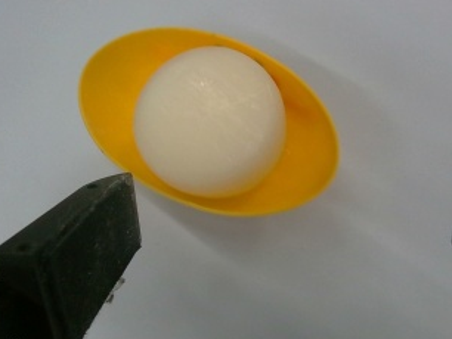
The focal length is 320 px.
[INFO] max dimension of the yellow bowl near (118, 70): 13 cm.
